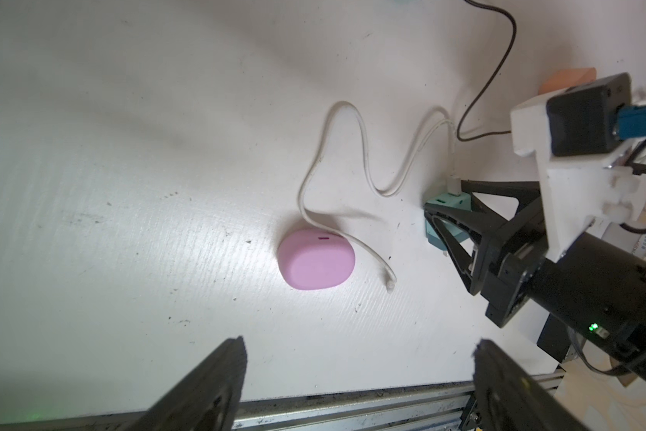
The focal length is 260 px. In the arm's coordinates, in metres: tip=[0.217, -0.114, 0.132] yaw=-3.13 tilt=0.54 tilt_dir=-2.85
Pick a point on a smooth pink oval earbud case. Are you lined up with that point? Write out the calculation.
Smooth pink oval earbud case: at (315, 254)
Where the gripper would land: (278, 230)
Error right in the image ≈ 0.019 m
Error up in the image ≈ -0.013 m
Image right, in the arm's axes = (cos(yaw), sin(yaw)) = (cos(-3.13), sin(-3.13)) = (-1.000, -0.012)
Image up, in the arm's axes = (-sin(yaw), cos(yaw)) = (0.012, -1.000)
Move = error right × image right + error up × image up = 0.019 × (-1.000, -0.012) + (-0.013) × (0.012, -1.000) = (-0.019, 0.013) m
Goal = tip + move = (0.217, -0.114) + (-0.019, 0.013) = (0.198, -0.101) m
Length of the move = √((-0.019)² + 0.013²) = 0.023 m
Lined up (within 0.02 m)? 0.023 ≥ 0.02, so no
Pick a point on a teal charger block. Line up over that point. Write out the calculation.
Teal charger block: at (449, 198)
Where the gripper would land: (278, 230)
Error right in the image ≈ 0.161 m
Error up in the image ≈ 0.003 m
Image right, in the arm's axes = (cos(yaw), sin(yaw)) = (cos(-3.13), sin(-3.13)) = (-1.000, -0.012)
Image up, in the arm's axes = (-sin(yaw), cos(yaw)) = (0.012, -1.000)
Move = error right × image right + error up × image up = 0.161 × (-1.000, -0.012) + 0.003 × (0.012, -1.000) = (-0.161, -0.005) m
Goal = tip + move = (0.217, -0.114) + (-0.161, -0.005) = (0.056, -0.119) m
Length of the move = √((-0.161)² + (-0.005)²) = 0.161 m
Lined up already (within 0.02 m)? 0.161 ≥ 0.02, so no
